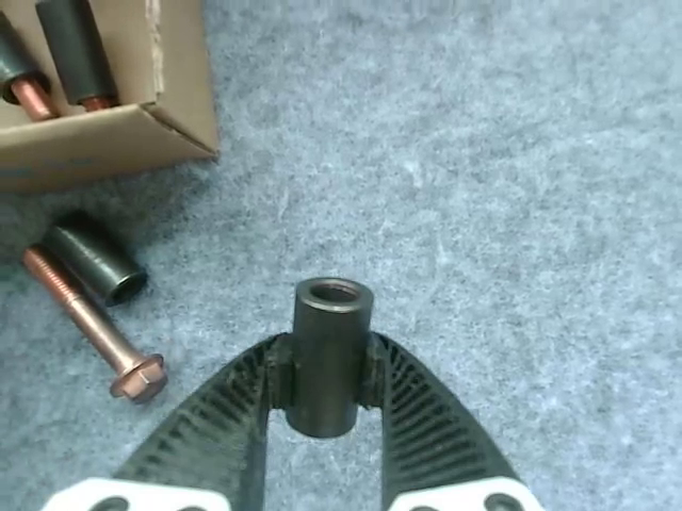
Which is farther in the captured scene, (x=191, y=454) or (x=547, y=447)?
(x=547, y=447)

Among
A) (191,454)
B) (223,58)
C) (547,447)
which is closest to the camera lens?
(191,454)

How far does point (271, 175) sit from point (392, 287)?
0.203 ft

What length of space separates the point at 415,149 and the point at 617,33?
0.080 meters

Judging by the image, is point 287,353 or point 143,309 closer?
point 287,353

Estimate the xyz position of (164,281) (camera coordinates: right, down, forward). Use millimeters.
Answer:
(-72, 10, 183)

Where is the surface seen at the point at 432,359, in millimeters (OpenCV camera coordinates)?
(28, 37, 170)

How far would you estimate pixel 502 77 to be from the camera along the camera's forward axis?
0.563 ft

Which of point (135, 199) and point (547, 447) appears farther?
point (135, 199)

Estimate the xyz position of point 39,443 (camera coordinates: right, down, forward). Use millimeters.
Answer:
(-121, 73, 186)

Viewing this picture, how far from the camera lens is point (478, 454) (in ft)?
0.273

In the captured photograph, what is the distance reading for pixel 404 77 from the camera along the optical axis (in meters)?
0.176

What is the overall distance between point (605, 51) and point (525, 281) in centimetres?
8.5

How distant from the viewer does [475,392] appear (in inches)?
6.60

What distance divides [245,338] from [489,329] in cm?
8.8

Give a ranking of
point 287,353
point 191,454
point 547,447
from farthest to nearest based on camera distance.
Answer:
point 547,447, point 287,353, point 191,454

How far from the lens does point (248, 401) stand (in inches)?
3.79

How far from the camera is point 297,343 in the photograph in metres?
0.109

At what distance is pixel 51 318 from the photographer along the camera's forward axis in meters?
0.188

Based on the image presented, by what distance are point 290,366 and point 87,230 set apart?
0.113 metres

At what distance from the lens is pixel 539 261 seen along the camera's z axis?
0.548 feet

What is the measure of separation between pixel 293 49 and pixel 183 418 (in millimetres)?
142

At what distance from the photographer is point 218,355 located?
0.587 ft
